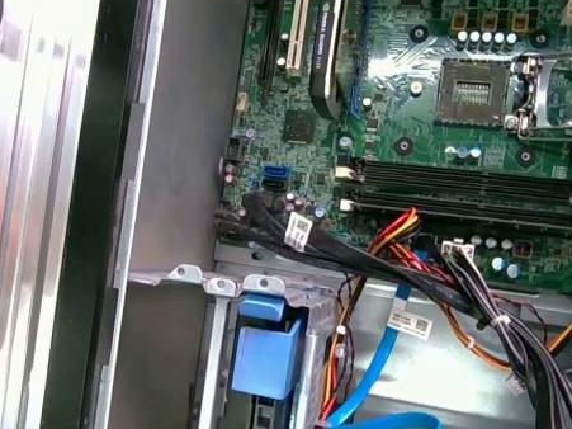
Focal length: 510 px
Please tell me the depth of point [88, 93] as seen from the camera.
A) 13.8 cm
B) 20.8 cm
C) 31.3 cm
B) 20.8 cm

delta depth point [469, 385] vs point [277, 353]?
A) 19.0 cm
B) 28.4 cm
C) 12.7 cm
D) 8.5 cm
C) 12.7 cm

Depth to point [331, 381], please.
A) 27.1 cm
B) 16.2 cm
A) 27.1 cm

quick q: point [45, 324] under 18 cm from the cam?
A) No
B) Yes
A) No

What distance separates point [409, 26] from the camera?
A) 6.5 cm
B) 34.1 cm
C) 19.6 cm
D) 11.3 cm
B) 34.1 cm

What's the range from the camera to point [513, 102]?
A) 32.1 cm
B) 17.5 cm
A) 32.1 cm

